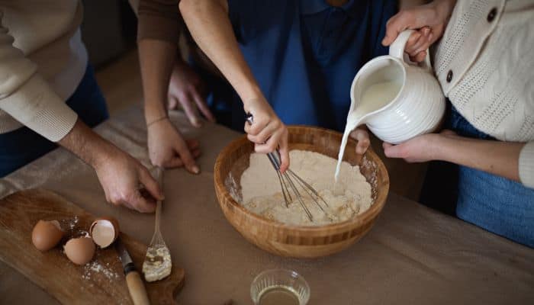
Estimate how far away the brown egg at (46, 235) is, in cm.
90.7
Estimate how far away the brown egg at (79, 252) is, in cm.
87.8
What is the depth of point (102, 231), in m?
0.930
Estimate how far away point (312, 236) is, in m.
0.852
